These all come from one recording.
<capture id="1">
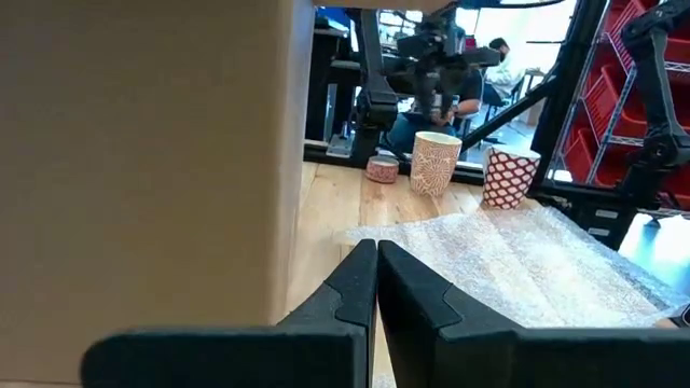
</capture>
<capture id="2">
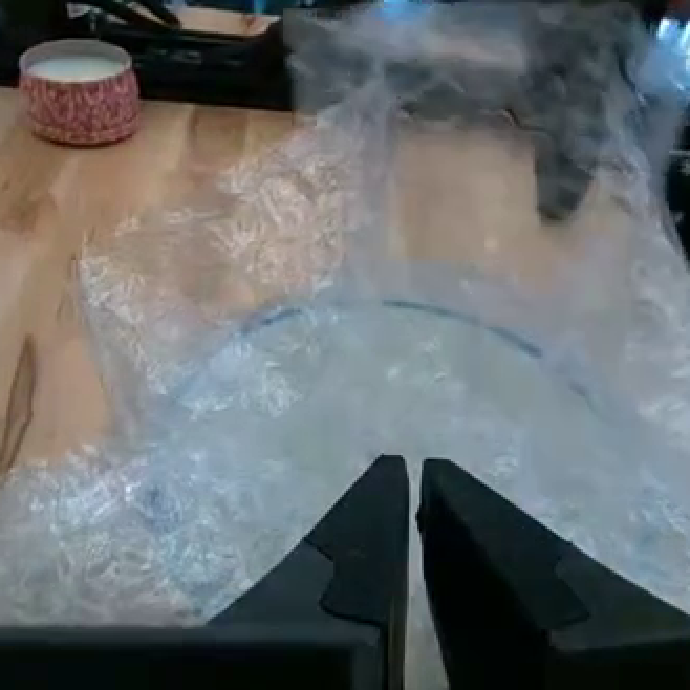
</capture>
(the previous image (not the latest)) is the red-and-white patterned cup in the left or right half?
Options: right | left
right
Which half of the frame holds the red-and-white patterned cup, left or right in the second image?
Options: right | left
left
